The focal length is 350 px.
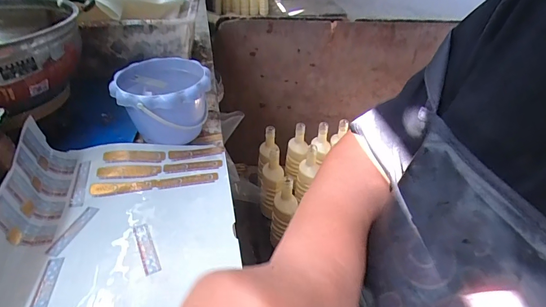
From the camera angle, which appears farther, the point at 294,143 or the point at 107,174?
the point at 294,143

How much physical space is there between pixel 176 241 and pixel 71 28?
1.173 ft

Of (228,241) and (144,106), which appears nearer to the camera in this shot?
(228,241)

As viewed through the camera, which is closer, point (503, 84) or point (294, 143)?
point (503, 84)

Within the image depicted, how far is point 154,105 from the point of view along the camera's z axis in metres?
0.511

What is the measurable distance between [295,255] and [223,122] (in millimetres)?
744

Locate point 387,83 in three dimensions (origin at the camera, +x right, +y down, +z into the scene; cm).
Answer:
(45.4, -27.7, 139.1)

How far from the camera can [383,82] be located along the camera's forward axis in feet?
4.543

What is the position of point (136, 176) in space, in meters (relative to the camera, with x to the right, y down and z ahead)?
(-0.208, 0.035, 0.535)

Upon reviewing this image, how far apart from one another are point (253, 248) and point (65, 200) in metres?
0.708

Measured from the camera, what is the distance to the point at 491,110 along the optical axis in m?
0.205

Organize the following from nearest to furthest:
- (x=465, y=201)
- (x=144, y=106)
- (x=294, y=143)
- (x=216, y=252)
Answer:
1. (x=465, y=201)
2. (x=216, y=252)
3. (x=144, y=106)
4. (x=294, y=143)

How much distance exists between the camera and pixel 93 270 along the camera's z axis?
0.409 meters

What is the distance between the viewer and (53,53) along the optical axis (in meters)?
0.495

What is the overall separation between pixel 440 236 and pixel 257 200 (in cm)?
90.4

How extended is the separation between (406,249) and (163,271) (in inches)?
11.41

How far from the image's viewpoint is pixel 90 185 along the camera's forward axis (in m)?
0.516

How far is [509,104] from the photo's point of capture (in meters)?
0.196

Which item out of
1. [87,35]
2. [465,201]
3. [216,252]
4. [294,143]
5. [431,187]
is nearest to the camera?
[465,201]

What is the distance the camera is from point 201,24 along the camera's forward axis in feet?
3.486

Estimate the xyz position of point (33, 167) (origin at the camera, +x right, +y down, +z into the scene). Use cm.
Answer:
(-32.8, 1.9, 47.9)

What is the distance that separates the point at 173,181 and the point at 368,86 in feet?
3.452

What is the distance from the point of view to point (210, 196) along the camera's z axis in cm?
50.8
